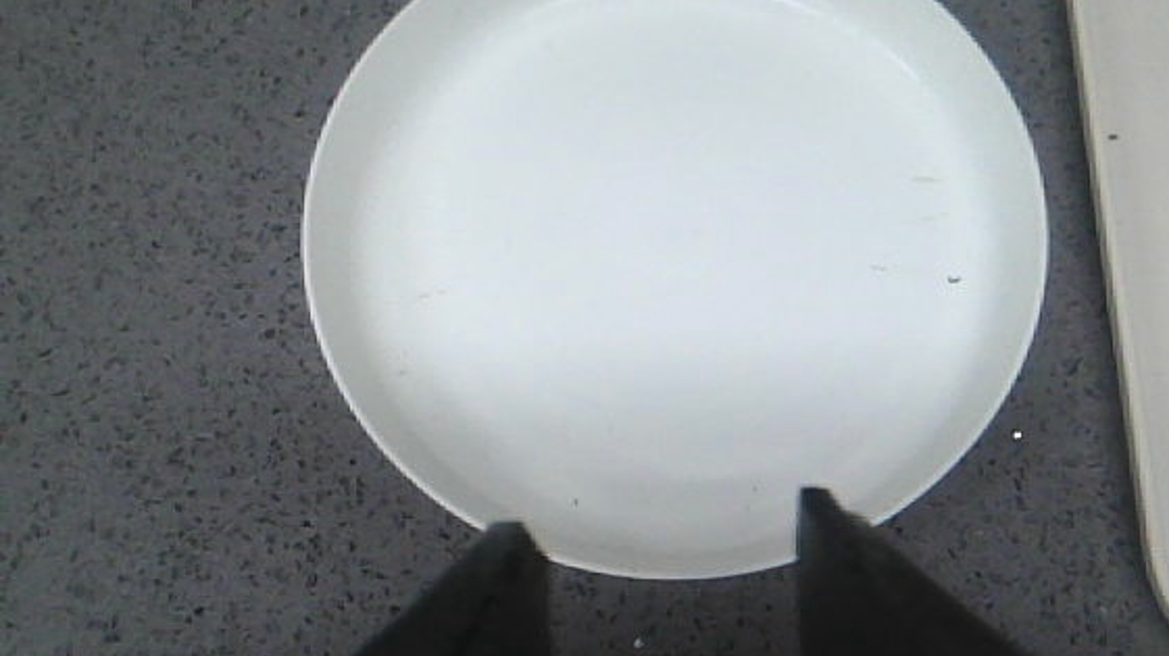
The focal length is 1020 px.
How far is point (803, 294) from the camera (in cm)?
26.8
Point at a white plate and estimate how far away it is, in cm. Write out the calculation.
Pixel: (672, 232)
Endpoints: (301, 241), (1047, 241)
Size in pixels = 1047 - 301 = 746 px
Actual size: about 18.5 cm
Depth = focal length * actual size / size in pixels = 1020 * 18.5 / 746 = 25.3 cm
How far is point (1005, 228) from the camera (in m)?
0.264
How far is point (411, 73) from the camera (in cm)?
28.1
